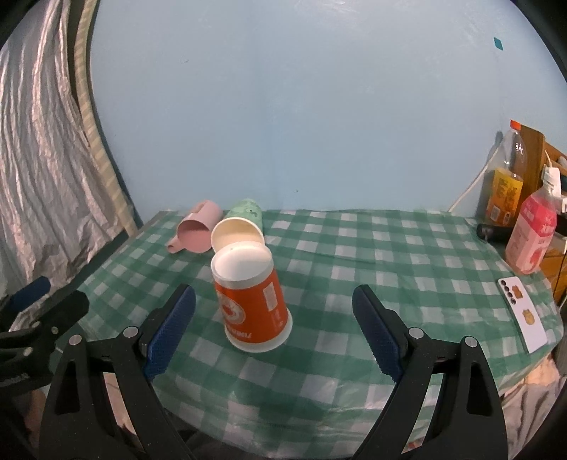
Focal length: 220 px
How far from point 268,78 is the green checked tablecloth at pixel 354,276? about 39.8cm
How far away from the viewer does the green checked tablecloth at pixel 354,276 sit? about 31.3cm
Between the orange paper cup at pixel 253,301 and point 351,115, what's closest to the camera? the orange paper cup at pixel 253,301
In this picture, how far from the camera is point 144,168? about 54.3cm
